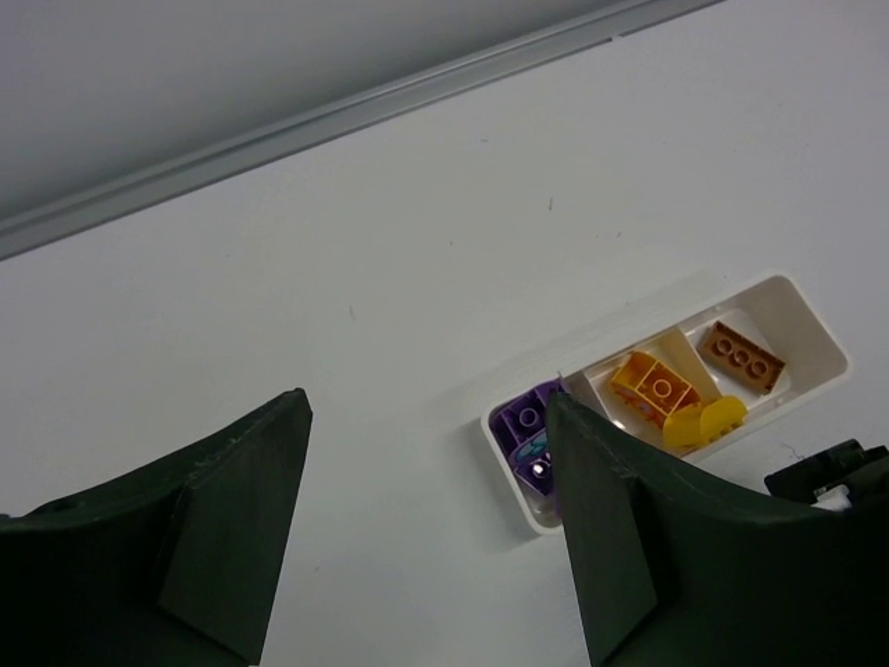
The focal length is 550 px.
The displacement taking the yellow lego near (699, 424) to the brown lego near (729, 350), expressed in the camera's left/right, up/down and forward/back, is 2.5 inches right, 1.8 inches up and 3.2 inches forward.
Going from the orange lego near (646, 385) to the brown lego near (729, 350) in camera left/right, up/down and forward/back terms: 3.1 inches right, 1.0 inches up and 1.0 inches forward.
